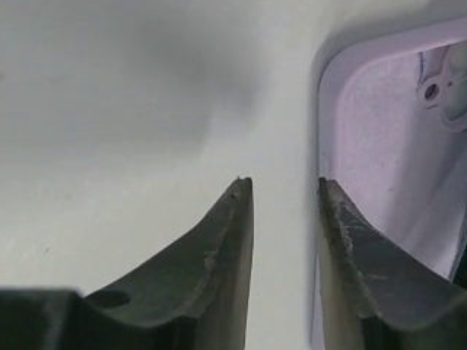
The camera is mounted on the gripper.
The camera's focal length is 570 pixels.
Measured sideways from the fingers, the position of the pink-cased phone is 1.8 inches to the right.
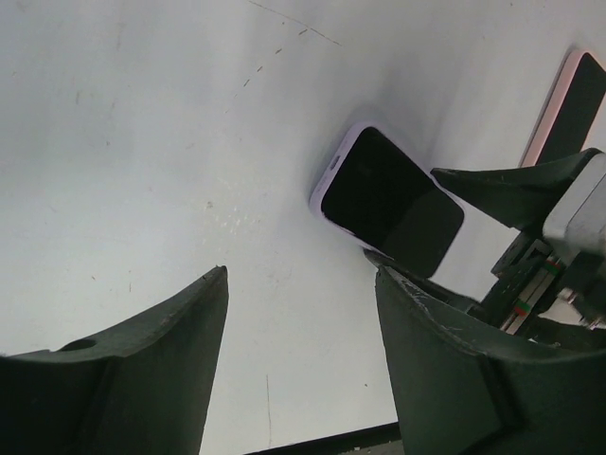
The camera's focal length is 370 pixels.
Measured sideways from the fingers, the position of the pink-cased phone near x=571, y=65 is 10.2 inches to the right.
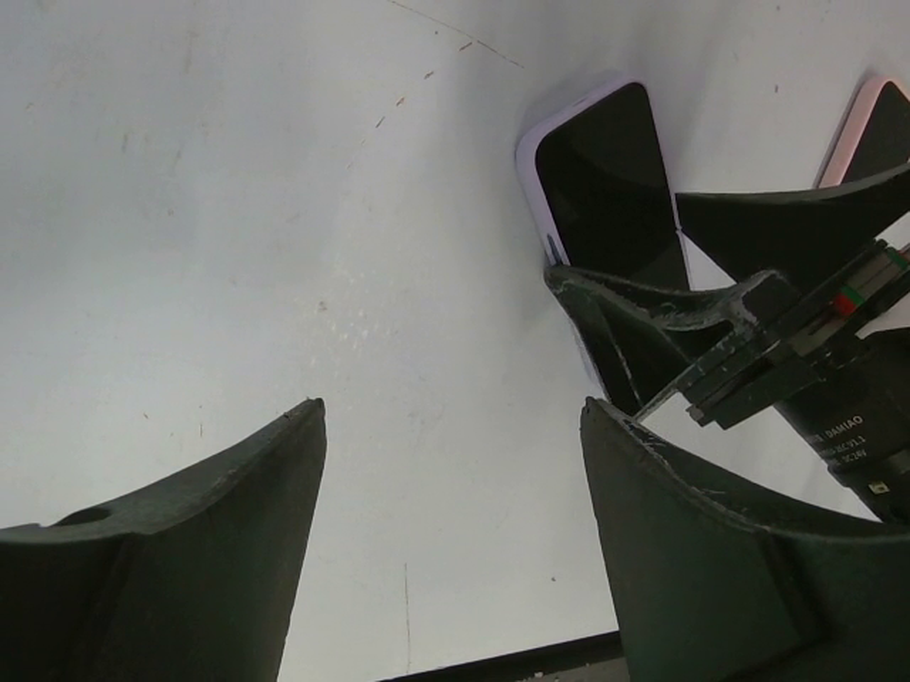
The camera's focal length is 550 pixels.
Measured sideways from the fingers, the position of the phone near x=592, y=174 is 2.6 inches to the right.
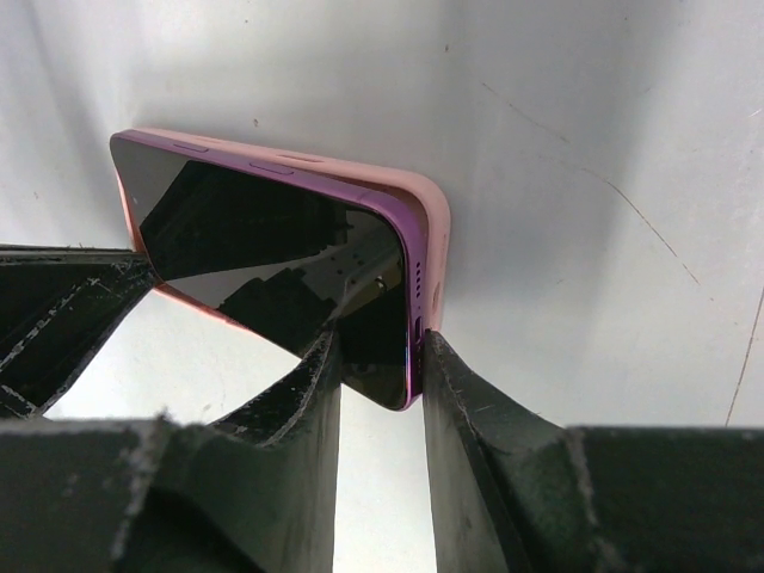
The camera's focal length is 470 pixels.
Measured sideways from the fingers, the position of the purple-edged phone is 1.4 inches to the left.
